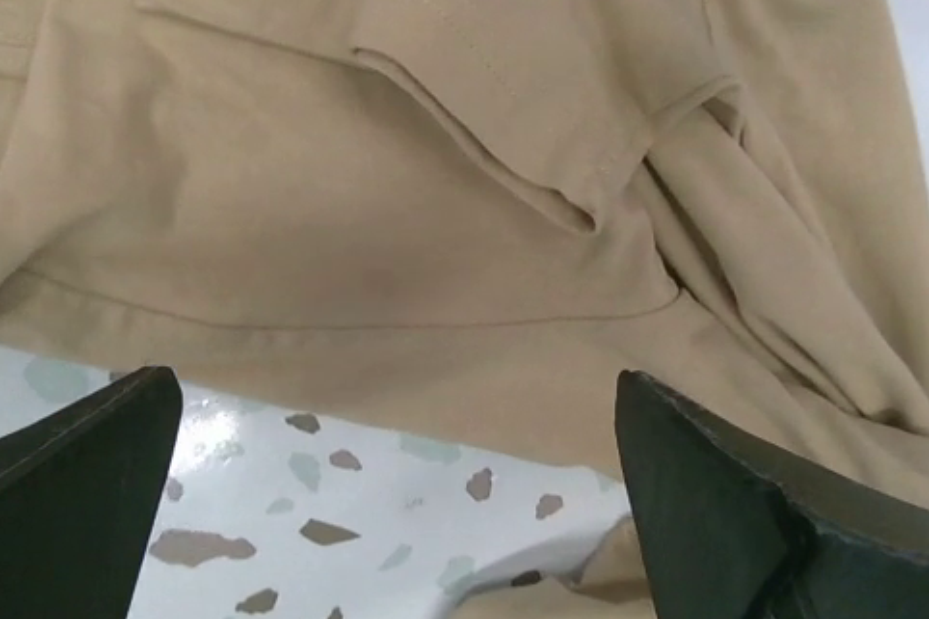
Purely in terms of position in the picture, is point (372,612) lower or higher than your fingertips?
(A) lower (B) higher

(A) lower

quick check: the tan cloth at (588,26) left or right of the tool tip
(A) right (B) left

(A) right

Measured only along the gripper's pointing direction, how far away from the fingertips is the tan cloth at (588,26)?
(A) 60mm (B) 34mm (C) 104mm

(C) 104mm

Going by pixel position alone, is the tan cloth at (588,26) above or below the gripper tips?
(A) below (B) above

(B) above

